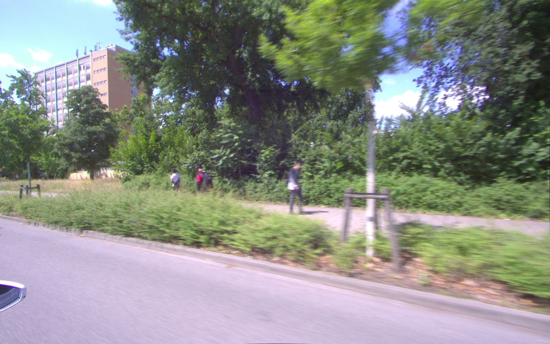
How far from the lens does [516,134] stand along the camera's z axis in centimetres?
835

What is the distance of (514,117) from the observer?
365 inches

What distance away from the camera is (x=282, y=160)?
13.1 metres

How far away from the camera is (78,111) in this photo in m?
31.7

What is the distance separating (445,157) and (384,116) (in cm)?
277

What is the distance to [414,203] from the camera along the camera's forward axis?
9.23 metres

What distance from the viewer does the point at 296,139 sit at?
12479 mm

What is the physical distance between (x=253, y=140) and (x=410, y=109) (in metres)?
8.02

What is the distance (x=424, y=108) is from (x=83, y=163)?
33549 millimetres

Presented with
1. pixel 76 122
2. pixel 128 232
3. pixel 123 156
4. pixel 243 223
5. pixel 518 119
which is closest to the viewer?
pixel 243 223

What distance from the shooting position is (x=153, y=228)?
629cm

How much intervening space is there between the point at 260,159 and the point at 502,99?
32.9 ft

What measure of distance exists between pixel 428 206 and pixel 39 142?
50.5 feet

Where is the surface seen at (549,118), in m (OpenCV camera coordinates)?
(8.51, -1.75, 8.74)

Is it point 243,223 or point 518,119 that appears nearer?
point 243,223

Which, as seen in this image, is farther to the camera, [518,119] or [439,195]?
[518,119]

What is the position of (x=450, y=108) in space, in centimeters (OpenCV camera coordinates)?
(689, -261, 1108)

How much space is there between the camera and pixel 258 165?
1322cm

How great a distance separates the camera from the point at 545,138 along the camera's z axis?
832 cm

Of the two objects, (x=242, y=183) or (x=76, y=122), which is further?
(x=76, y=122)

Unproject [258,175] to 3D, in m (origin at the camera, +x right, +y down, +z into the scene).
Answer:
(-0.82, -0.06, 13.74)

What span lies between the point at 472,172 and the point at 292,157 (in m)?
6.69

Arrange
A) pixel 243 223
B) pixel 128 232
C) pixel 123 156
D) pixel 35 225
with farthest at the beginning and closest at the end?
1. pixel 123 156
2. pixel 35 225
3. pixel 128 232
4. pixel 243 223
